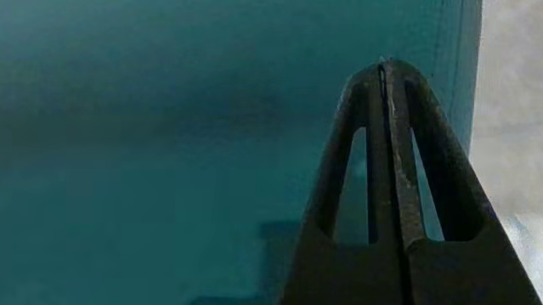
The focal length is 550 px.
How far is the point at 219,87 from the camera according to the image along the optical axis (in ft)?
0.740

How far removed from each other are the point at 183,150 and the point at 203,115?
0.017 m

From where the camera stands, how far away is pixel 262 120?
0.208 m

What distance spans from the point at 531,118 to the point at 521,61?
5.30 inches

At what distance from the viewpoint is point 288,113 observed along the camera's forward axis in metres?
0.207

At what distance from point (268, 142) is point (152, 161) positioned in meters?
0.047

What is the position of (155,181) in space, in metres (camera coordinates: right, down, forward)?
(-0.042, 0.010, 0.212)

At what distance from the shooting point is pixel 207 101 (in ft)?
0.734

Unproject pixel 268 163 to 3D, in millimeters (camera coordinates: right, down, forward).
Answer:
(0, 4, 199)

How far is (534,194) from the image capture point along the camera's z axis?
0.787 meters

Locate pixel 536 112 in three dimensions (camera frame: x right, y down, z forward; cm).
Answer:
(44.3, -6.5, 86.4)

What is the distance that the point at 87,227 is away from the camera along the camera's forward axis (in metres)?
0.215

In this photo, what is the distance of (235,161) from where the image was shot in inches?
7.97

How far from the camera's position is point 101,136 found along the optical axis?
23.5cm

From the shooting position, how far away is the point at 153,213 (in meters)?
0.206
